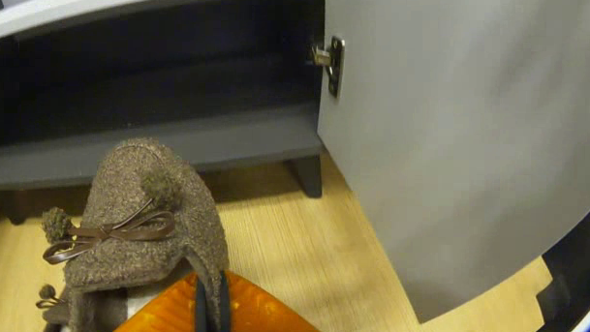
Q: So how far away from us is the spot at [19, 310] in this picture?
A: The spot at [19, 310] sits about 24.8 cm away.
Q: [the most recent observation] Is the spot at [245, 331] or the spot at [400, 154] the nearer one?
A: The nearer one is the spot at [245, 331].
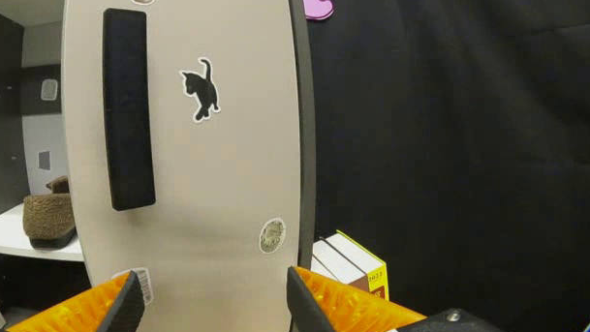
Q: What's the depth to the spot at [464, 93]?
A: Around 93.4 cm.
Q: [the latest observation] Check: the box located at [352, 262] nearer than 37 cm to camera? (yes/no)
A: No
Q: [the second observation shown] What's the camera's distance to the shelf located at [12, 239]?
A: Around 30.1 cm.
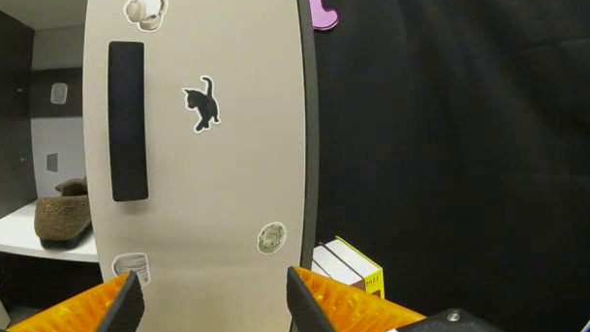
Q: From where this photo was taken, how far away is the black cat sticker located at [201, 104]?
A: Around 30.8 cm.
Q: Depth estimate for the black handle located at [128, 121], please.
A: About 24.1 cm.
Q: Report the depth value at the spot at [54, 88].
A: About 49.9 cm.
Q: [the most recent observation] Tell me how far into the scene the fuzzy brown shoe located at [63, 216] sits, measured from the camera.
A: The camera is 32.5 cm from the fuzzy brown shoe located at [63, 216].
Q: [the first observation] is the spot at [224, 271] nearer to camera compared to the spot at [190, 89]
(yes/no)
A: Yes
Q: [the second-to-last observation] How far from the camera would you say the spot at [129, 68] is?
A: It's 19.3 cm away.
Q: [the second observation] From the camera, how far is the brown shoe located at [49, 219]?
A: 30.2 cm, roughly.
